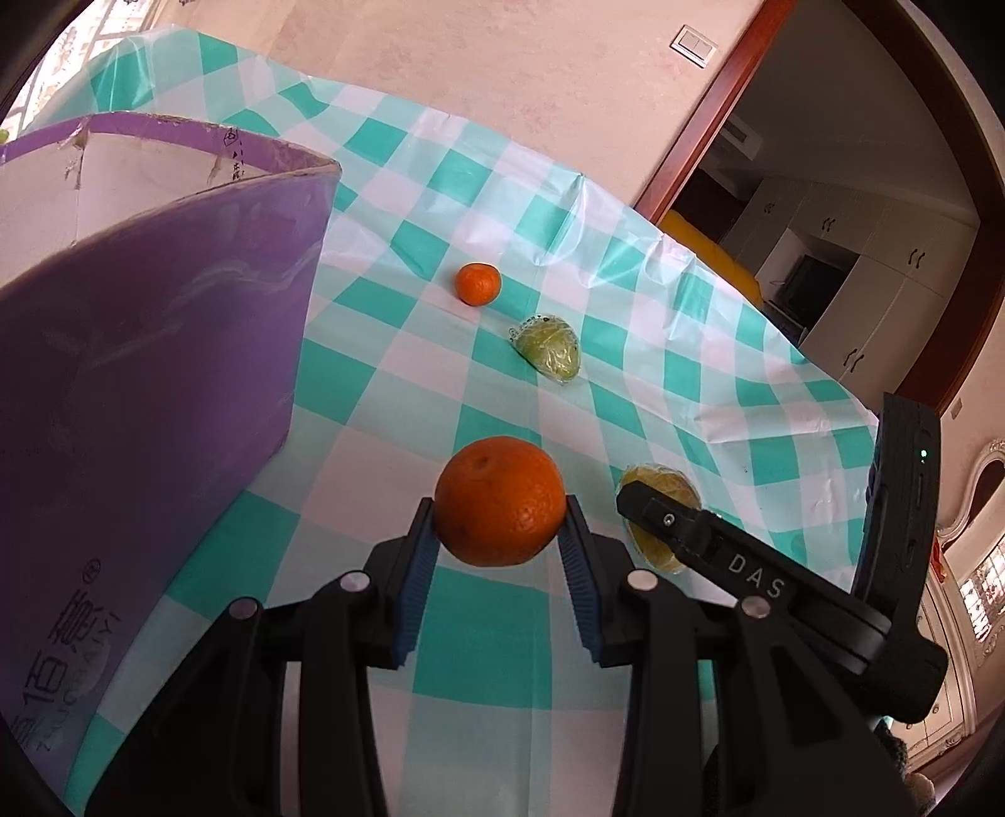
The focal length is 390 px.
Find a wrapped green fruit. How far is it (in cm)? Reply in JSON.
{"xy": [548, 347], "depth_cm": 31.8}
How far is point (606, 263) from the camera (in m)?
0.437
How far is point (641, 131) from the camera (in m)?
0.613
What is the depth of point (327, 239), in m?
0.291
